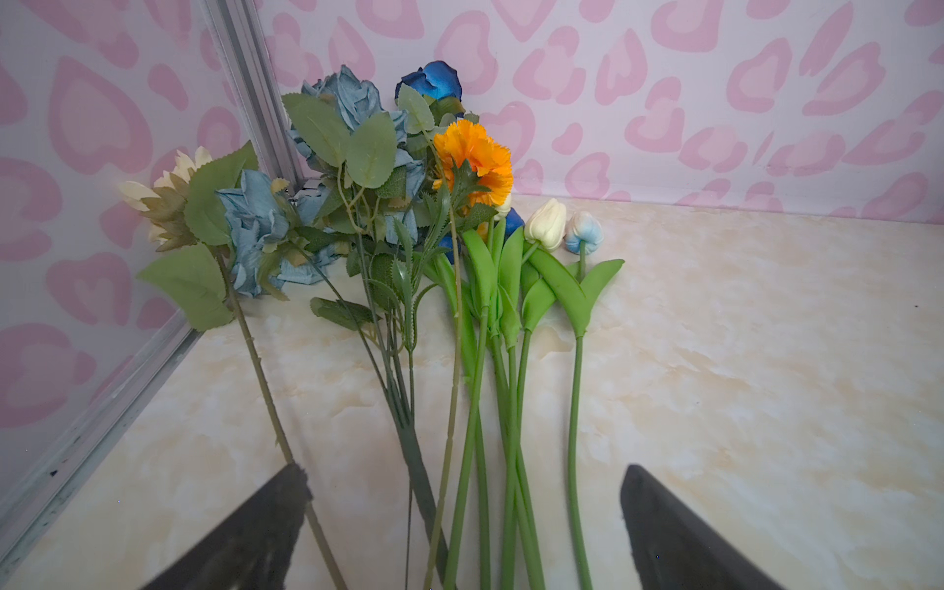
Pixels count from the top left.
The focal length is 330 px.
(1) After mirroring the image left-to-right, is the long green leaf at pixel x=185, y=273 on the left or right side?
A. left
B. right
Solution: B.
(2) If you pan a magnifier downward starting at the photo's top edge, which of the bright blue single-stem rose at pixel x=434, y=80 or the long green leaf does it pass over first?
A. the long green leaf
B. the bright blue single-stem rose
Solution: B.
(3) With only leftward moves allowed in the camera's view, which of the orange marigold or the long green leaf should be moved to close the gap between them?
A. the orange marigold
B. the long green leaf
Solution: A.
